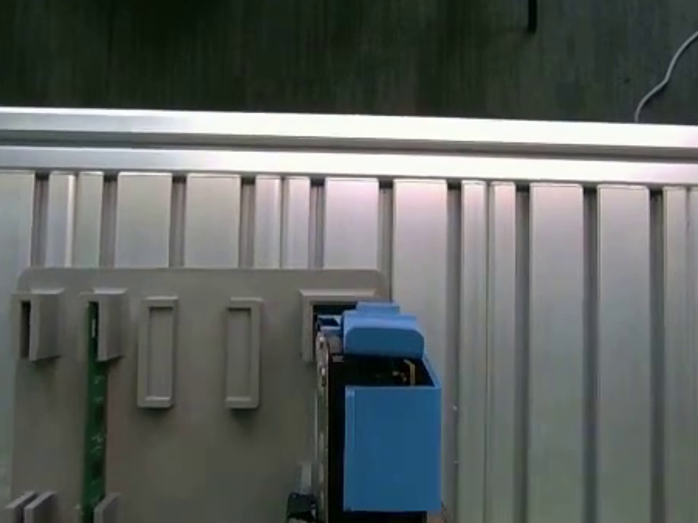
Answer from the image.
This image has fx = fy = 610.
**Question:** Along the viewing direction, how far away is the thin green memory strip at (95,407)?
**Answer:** 31.5 centimeters

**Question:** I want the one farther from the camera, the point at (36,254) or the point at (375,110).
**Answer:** The point at (375,110)

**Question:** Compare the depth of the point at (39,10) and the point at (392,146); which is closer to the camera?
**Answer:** The point at (392,146)

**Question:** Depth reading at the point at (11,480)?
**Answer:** 33.0 centimeters

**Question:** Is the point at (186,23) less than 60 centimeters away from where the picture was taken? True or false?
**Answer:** False

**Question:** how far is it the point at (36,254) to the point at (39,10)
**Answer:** 106.4 centimeters

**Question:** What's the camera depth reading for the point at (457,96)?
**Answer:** 121.3 centimeters

